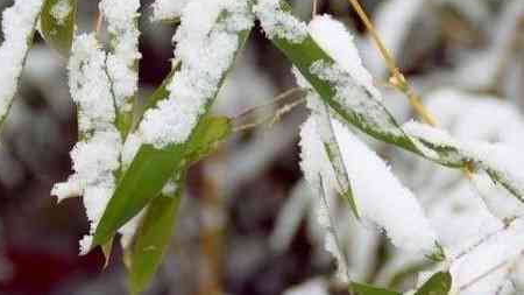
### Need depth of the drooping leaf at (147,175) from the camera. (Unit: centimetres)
Seen from the camera, the drooping leaf at (147,175) lies at a depth of 54.3 cm.

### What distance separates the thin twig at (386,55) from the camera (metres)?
The distance between the lens and the thin twig at (386,55) is 0.577 m.

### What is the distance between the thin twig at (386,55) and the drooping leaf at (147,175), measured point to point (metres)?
As the crow flies, the thin twig at (386,55) to the drooping leaf at (147,175) is 0.106 m.

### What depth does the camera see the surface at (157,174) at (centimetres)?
The distance from the camera to the surface at (157,174) is 54.3 cm.

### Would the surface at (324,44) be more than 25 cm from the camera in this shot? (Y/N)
Y

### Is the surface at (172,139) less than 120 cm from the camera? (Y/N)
Y

